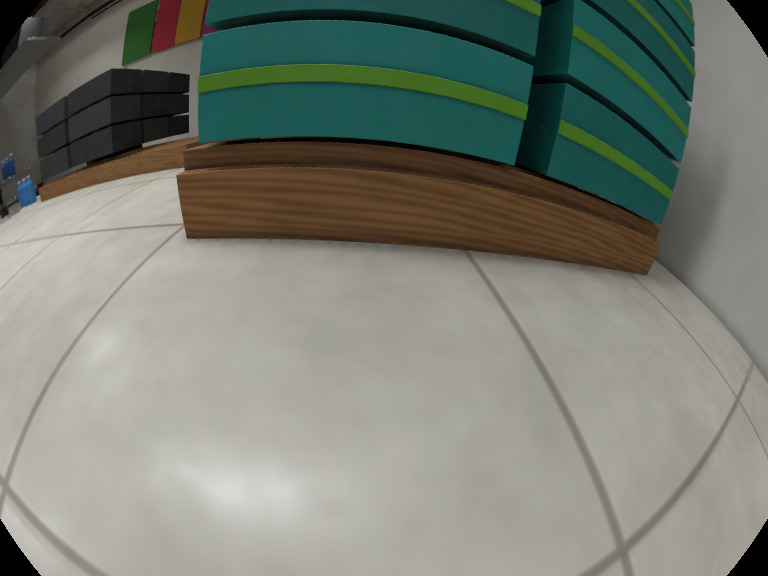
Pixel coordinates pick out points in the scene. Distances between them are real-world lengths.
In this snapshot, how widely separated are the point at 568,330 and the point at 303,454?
376 millimetres

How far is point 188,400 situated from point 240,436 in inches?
2.56

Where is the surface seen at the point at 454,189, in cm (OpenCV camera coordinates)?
(12.1, -16.8, 43.0)

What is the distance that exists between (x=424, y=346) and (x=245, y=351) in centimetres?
18.8

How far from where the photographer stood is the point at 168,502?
0.349ft

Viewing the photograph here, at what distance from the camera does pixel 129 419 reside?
5.74 inches

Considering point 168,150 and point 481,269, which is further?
point 168,150

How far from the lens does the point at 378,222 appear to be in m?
0.46

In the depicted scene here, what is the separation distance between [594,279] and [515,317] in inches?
13.69

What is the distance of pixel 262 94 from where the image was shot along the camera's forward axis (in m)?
0.31

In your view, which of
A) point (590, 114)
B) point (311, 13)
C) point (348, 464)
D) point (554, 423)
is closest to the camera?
point (348, 464)

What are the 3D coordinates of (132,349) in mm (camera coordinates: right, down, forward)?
(-286, 70, 206)

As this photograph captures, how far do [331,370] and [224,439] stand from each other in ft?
0.39

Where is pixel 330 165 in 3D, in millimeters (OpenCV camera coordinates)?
(-89, -204, 411)

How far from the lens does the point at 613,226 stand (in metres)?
0.49

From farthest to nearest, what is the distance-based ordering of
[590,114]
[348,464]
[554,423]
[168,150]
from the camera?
[168,150] → [590,114] → [554,423] → [348,464]

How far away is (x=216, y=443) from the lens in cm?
16.1

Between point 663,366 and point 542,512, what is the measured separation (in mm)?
383

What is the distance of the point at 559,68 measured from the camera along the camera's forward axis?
32.0cm

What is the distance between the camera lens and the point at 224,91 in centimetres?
29.6

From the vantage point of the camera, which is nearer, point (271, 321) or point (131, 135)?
point (271, 321)

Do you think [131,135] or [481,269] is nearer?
[481,269]

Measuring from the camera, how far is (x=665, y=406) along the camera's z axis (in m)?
0.20
